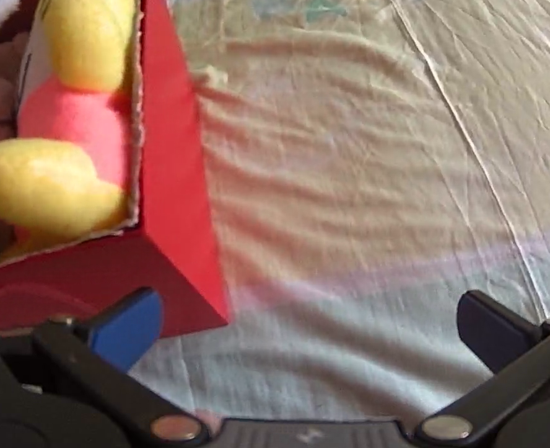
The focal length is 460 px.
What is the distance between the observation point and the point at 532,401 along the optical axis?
0.220ft

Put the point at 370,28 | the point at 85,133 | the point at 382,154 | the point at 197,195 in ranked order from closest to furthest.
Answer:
the point at 85,133 → the point at 197,195 → the point at 382,154 → the point at 370,28

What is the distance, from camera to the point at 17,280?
164 millimetres

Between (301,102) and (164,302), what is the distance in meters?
0.188

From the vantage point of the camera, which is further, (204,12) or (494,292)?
(204,12)

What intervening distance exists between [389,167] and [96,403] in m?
0.258

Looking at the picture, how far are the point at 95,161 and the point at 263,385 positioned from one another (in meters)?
0.155

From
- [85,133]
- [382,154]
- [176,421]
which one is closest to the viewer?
[176,421]

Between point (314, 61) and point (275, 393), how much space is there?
0.246 m

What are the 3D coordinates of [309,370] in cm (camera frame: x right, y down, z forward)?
(1.8, 8.1, 24.7)

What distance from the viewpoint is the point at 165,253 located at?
0.172 meters

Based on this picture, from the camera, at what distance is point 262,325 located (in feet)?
0.861

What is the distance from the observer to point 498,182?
0.917 ft

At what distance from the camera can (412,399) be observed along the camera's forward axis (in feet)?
0.756

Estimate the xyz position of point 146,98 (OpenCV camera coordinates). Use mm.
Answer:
(-55, -52, 185)

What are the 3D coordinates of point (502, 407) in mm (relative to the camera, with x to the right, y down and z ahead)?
(36, 30, 64)

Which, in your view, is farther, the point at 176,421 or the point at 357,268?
the point at 357,268

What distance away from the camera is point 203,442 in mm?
61

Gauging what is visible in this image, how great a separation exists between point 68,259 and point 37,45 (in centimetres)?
11.1

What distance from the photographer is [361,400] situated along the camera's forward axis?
0.236 metres

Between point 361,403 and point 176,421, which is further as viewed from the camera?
point 361,403

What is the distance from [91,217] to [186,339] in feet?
0.434

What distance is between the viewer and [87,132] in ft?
0.535
